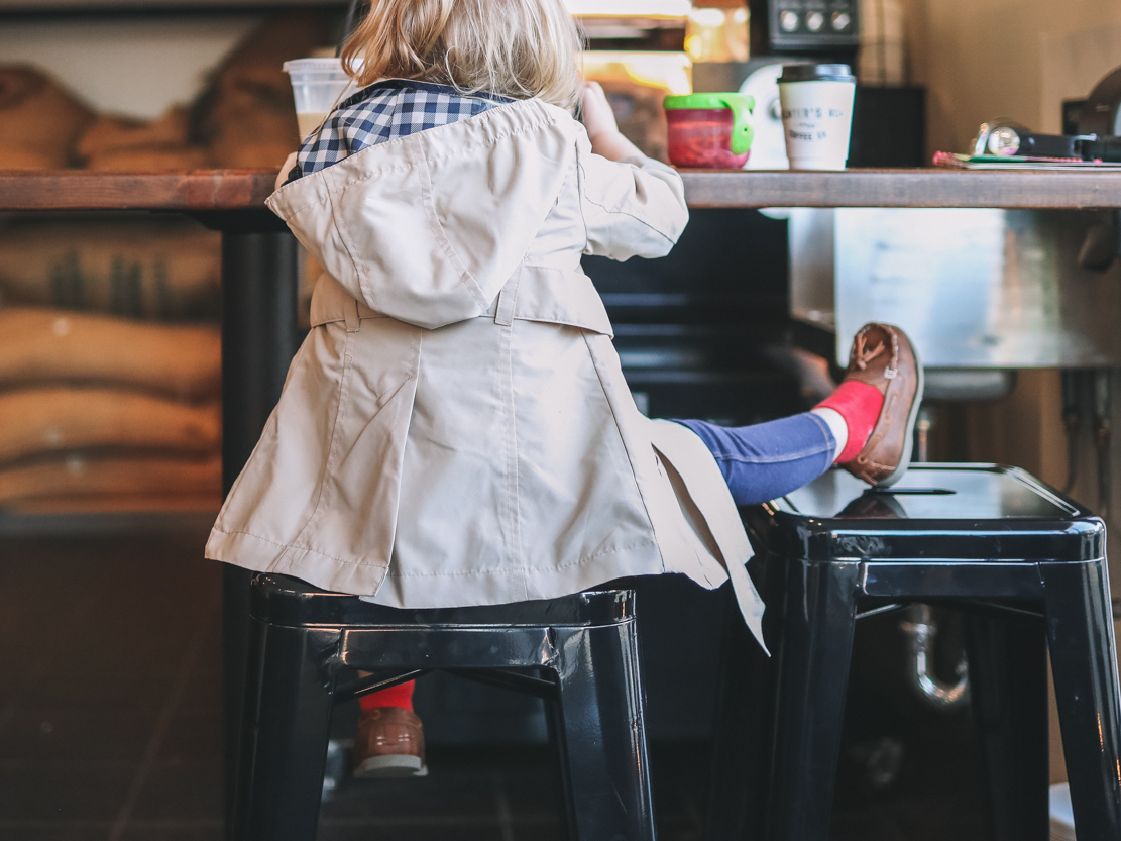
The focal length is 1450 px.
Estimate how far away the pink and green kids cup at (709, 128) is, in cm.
145.9
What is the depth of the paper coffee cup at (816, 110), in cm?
148.1
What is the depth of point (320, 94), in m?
1.555
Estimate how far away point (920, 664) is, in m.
2.014
